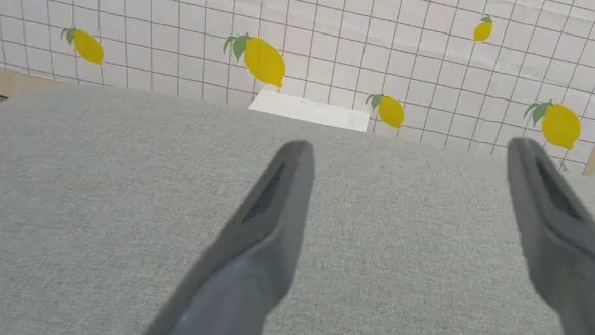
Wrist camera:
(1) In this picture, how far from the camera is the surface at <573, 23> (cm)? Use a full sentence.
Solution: The surface at <573, 23> appears at a camera distance of 81.8 cm.
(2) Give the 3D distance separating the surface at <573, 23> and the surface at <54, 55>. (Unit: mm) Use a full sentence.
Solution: Between the surface at <573, 23> and the surface at <54, 55>, the distance is 1019 mm.
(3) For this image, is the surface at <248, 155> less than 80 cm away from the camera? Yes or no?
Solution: Yes.
